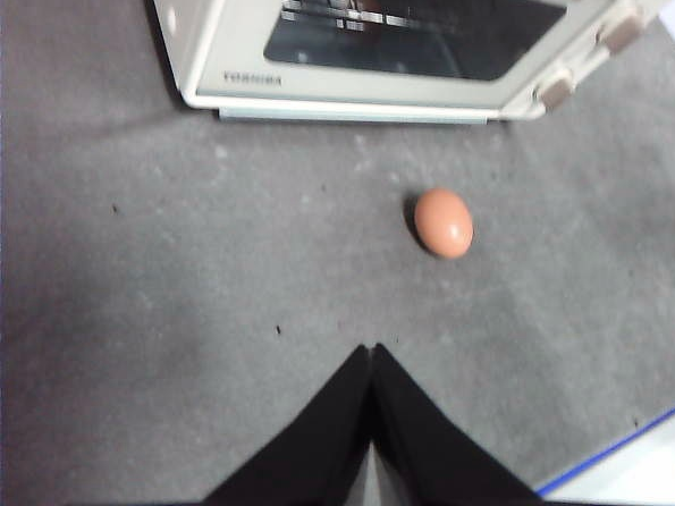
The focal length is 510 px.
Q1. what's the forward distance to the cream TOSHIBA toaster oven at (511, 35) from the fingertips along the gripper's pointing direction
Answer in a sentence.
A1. In the gripper's forward direction, the gap from the tips to the cream TOSHIBA toaster oven at (511, 35) measures 33 centimeters.

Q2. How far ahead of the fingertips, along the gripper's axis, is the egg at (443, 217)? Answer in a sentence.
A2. The along-axis distance from the fingertips to the egg at (443, 217) works out to 29 centimeters.

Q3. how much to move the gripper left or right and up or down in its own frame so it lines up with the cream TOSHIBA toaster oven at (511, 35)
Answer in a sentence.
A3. To center the cream TOSHIBA toaster oven at (511, 35) on the tool axis, the gripper moves 11 centimeters to the right and 7 centimeters up.

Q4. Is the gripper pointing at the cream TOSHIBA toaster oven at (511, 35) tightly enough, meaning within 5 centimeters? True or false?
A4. false

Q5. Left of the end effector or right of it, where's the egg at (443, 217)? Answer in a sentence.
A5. From the hand's current position, the egg at (443, 217) is to the right.

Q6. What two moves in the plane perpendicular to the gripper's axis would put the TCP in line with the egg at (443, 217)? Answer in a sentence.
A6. In the gripper frame, pointing the fingers straight at the egg at (443, 217) calls for a shift of 6 centimeters to the right and 6 centimeters down.

